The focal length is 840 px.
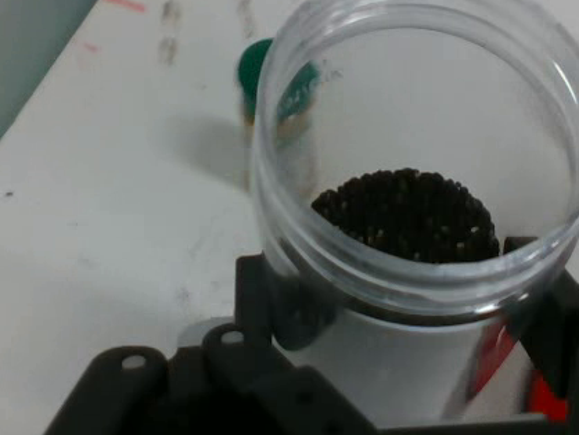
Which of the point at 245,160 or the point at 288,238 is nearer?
the point at 288,238

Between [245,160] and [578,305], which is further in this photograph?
[245,160]

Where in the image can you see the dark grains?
[403, 215]

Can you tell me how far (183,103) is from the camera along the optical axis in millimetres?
486

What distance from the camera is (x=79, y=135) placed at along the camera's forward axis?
0.476m

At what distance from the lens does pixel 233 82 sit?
49.3 cm

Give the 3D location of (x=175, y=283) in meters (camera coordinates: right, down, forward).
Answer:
(-0.060, 0.034, 0.437)

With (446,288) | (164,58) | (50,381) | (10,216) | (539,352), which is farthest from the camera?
(164,58)

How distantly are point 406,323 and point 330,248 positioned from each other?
21 millimetres

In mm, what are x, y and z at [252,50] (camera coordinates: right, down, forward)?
(-17, -76, 380)

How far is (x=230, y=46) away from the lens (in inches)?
19.89

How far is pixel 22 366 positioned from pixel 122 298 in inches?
2.30

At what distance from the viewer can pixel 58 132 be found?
0.477 metres

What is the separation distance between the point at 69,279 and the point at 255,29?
19.1cm

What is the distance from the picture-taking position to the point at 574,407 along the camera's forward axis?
0.381 ft

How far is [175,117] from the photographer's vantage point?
0.482m

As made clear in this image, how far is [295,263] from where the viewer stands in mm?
161

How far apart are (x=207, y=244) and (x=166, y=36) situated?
143 mm
